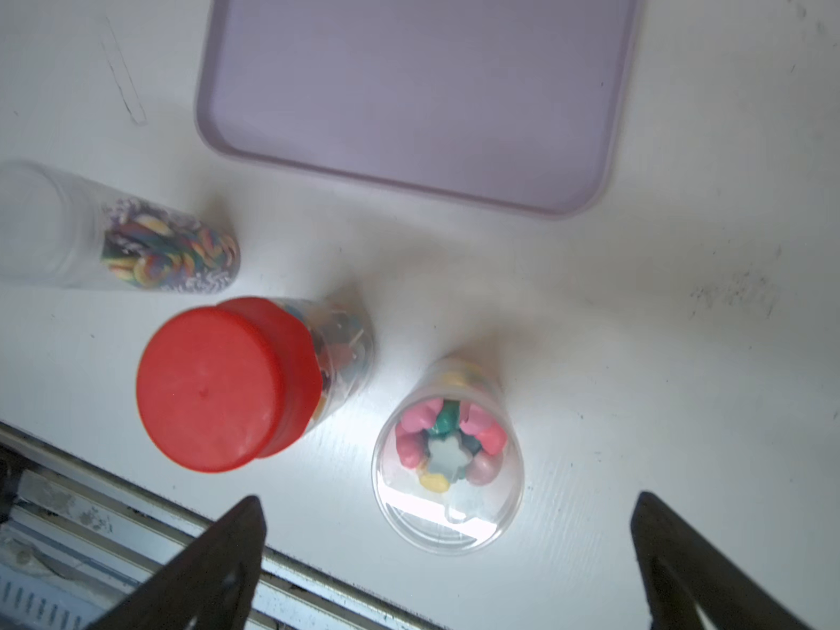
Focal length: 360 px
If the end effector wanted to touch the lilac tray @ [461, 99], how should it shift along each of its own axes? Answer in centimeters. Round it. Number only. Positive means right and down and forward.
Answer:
[1, -10, 24]
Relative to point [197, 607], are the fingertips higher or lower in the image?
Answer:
higher
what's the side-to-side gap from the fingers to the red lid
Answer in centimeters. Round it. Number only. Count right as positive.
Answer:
-9
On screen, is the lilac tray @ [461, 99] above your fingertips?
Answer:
yep
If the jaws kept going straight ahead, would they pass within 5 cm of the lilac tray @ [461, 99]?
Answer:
nope
